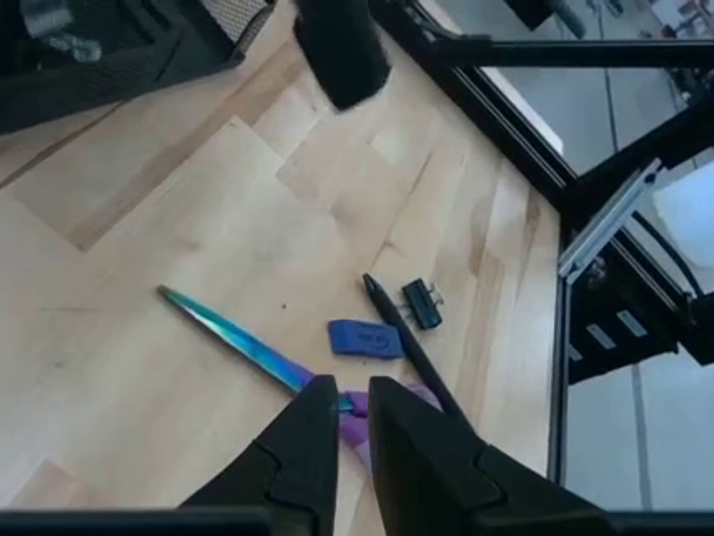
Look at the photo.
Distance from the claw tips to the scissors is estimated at 17 cm.
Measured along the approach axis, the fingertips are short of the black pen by 23 cm.
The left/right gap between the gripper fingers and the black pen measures 4 cm right.
